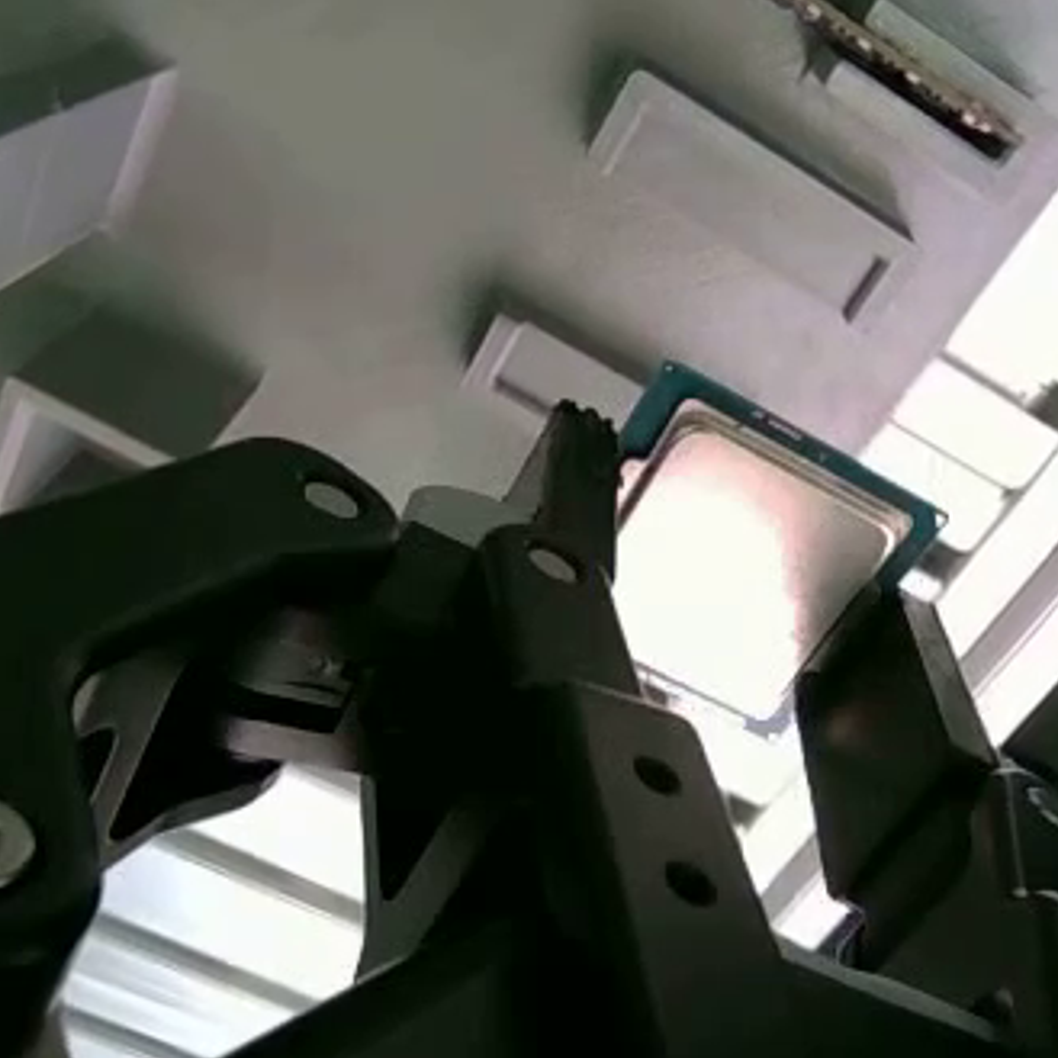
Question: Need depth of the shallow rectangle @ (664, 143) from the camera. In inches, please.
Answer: 8.3 in.

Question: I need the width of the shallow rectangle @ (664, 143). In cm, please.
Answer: 1.7 cm.

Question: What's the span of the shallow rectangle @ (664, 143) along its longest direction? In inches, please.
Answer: 2.2 in.

